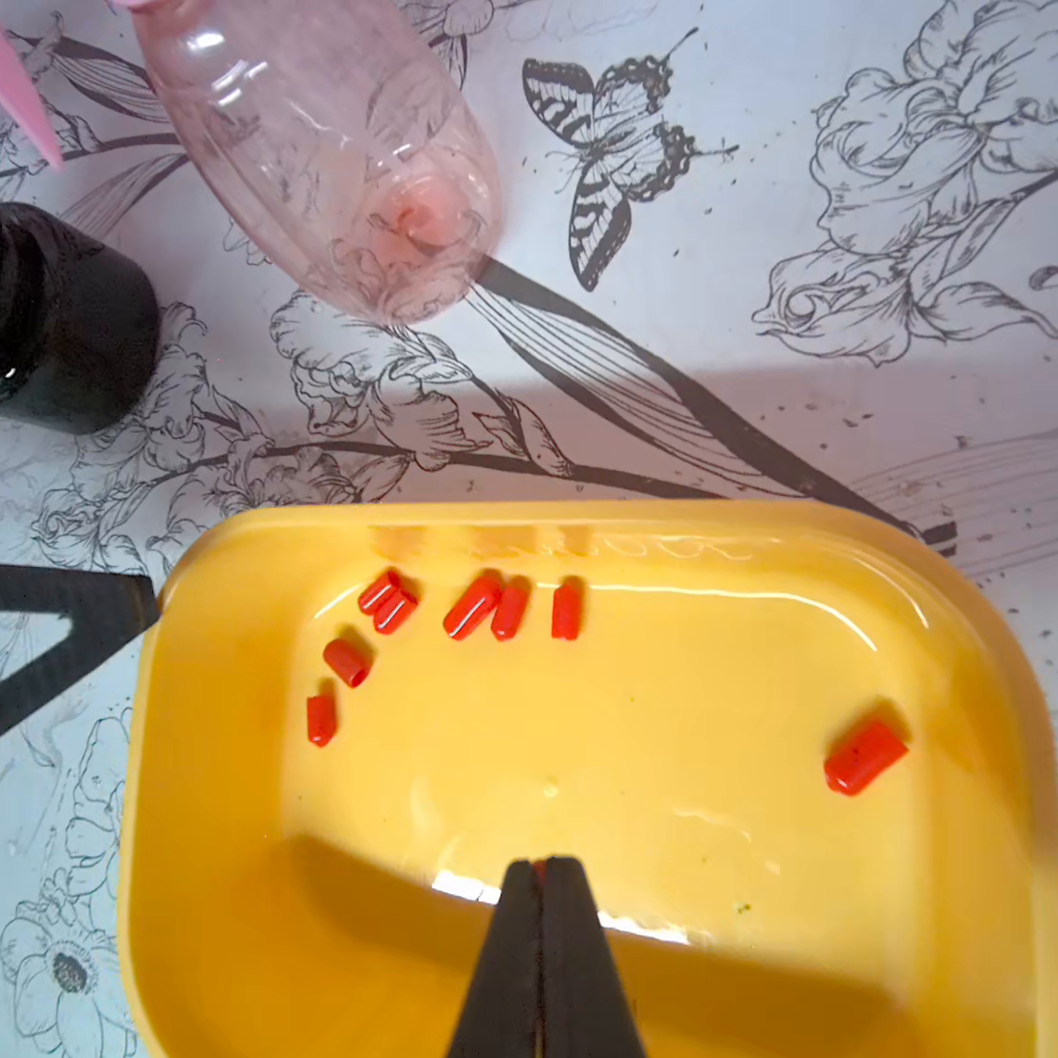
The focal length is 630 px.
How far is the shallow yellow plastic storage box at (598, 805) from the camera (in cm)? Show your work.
Actual span ≈ 24.7 cm
Edge pixels: (127, 805), (1057, 805)
Span in pixels = 1057 − 127 = 930 px
Depth = focal length × actual span / span in pixels = 630 × 24.7 / 930 = 16.7 cm
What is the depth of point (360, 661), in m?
0.242
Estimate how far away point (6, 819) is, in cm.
31.6
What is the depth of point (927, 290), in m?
0.194
